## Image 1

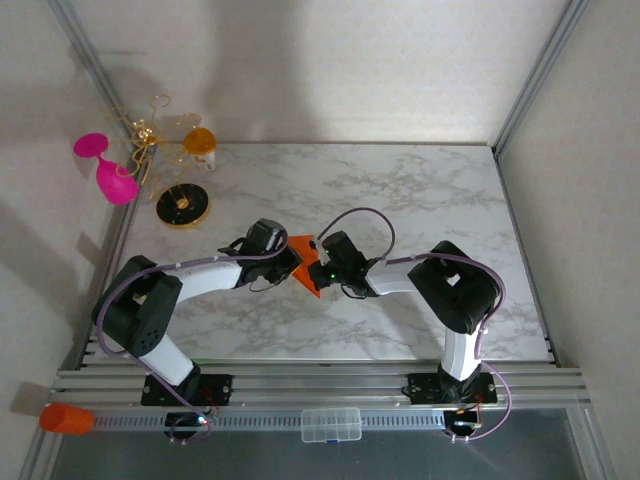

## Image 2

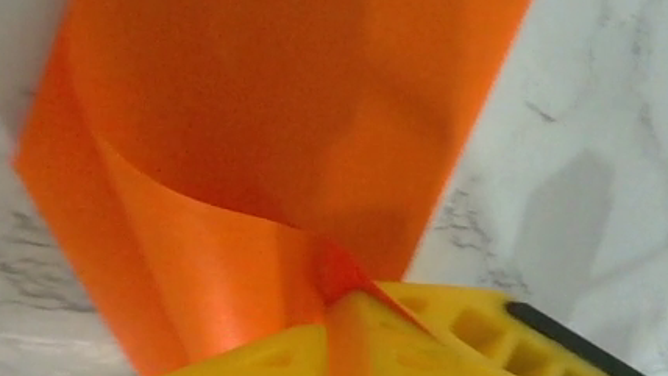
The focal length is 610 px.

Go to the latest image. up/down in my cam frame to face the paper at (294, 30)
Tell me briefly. Up.
